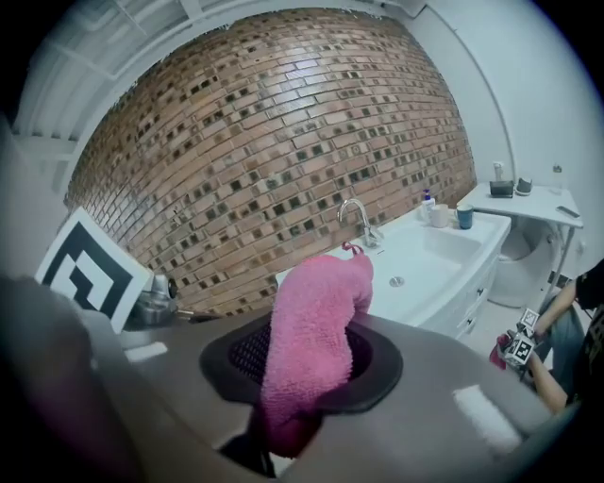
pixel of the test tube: Not in frame
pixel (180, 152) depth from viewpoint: 492 mm
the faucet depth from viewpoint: 631 mm
